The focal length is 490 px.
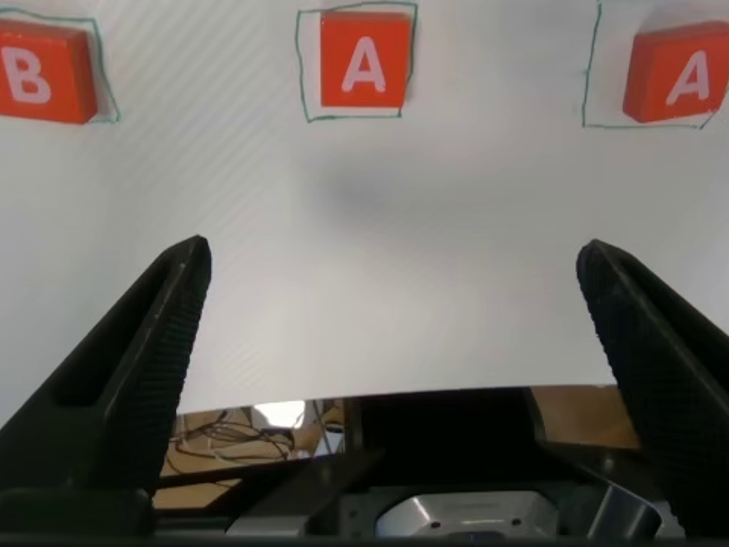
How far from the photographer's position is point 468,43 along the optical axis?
17.9 centimetres

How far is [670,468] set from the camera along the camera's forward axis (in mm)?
89

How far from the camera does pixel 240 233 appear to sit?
0.720 feet

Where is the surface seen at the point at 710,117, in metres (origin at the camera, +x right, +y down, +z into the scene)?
(0.142, -0.064, 0.203)

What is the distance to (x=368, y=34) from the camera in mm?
162

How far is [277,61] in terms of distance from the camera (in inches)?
7.00

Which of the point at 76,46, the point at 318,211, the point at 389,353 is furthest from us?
the point at 389,353

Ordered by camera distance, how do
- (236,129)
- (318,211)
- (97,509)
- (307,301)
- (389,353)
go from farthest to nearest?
(389,353)
(307,301)
(318,211)
(236,129)
(97,509)

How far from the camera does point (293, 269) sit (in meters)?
0.233

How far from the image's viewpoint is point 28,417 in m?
0.071

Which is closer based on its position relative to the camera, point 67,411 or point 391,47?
point 67,411

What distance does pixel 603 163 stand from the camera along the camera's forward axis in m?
0.212

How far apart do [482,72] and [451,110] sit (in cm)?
1.7

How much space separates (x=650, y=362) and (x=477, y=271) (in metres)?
0.148

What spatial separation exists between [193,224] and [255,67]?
0.244ft

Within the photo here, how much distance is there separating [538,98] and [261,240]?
0.427 feet

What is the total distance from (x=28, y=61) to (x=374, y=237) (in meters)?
0.145

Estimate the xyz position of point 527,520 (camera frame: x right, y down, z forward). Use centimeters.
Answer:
(12.1, 18.3, 36.5)

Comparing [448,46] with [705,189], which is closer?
[448,46]

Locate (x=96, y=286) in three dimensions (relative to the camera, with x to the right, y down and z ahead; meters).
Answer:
(-0.129, 0.006, 0.231)

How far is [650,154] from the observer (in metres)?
0.211

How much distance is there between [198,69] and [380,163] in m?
0.078

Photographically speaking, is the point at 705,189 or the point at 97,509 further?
the point at 705,189
